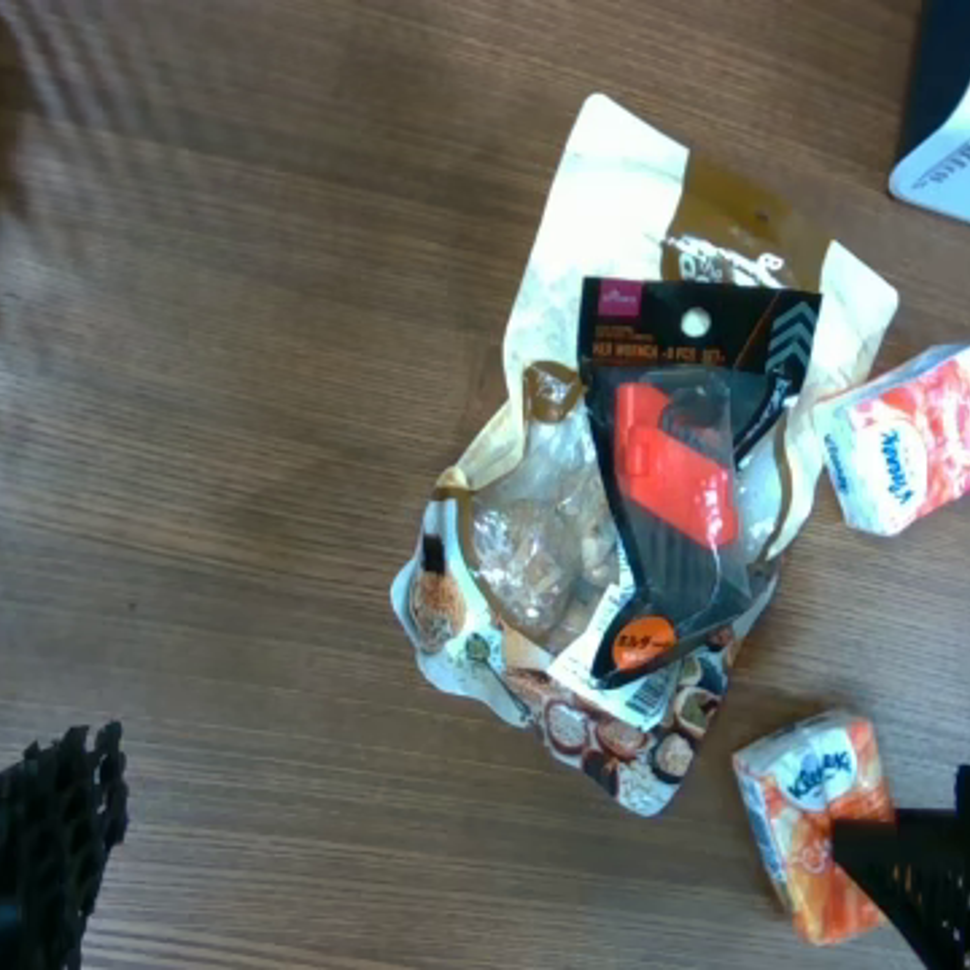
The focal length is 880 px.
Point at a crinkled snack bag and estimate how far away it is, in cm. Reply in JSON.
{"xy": [513, 588], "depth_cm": 28.8}
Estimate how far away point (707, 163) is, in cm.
34.5
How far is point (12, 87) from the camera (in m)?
0.29
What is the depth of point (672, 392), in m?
0.29
